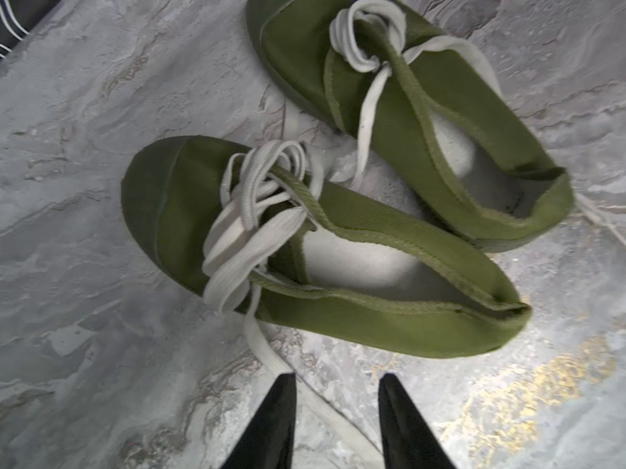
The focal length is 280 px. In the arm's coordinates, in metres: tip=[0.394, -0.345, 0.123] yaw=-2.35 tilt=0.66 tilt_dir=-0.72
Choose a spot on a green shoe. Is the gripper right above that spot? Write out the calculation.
Green shoe: at (415, 135)
Going straight down, the gripper lands at: (347, 339)
Offset right in the image ≈ 0.040 m
Offset up in the image ≈ 0.110 m
Image right, in the arm's axes = (cos(yaw), sin(yaw)) = (cos(-2.35), sin(-2.35)) = (-0.703, -0.711)
Image up, in the arm's axes = (-sin(yaw), cos(yaw)) = (0.711, -0.703)
Move = offset right × image right + offset up × image up = 0.040 × (-0.703, -0.711) + 0.110 × (0.711, -0.703) = (0.050, -0.106) m
Target = tip + move = (0.394, -0.345) + (0.050, -0.106) = (0.444, -0.451) m
Length of the move = √(0.050² + (-0.106)²) = 0.117 m
Lined up (within 0.02 m)? 0.117 ≥ 0.02, so no
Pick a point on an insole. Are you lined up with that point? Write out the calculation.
Insole: at (371, 269)
Going straight down, the gripper lands at: (347, 339)
Offset right in the image ≈ 0.019 m
Offset up in the image ≈ 0.047 m
Image right, in the arm's axes = (cos(yaw), sin(yaw)) = (cos(-2.35), sin(-2.35)) = (-0.703, -0.711)
Image up, in the arm's axes = (-sin(yaw), cos(yaw)) = (0.711, -0.703)
Move = offset right × image right + offset up × image up = 0.019 × (-0.703, -0.711) + 0.047 × (0.711, -0.703) = (0.020, -0.047) m
Target = tip + move = (0.394, -0.345) + (0.020, -0.047) = (0.414, -0.392) m
Length of the move = √(0.020² + (-0.047)²) = 0.051 m
Lined up (within 0.02 m)? 0.051 ≥ 0.02, so no
